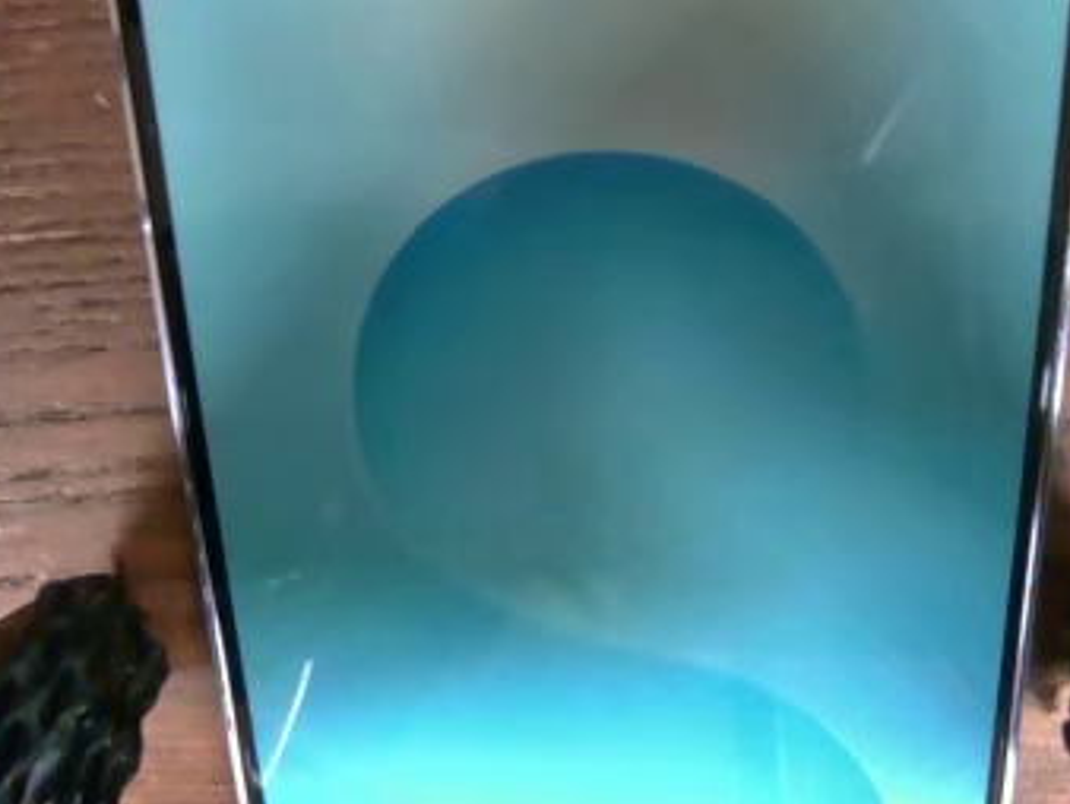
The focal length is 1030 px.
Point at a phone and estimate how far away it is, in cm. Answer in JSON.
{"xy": [606, 30], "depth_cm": 7.7}
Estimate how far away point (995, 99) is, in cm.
7.8
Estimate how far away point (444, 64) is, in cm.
7.7
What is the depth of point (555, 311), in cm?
8.3
